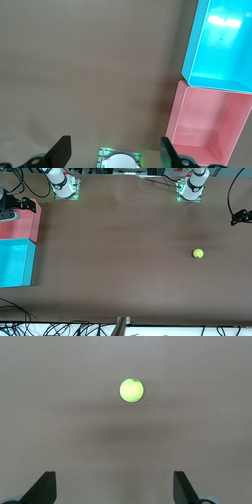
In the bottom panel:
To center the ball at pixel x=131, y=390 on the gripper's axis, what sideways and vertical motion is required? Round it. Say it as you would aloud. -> right: two centimetres, up: five centimetres
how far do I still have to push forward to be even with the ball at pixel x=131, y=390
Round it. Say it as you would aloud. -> thirty-seven centimetres
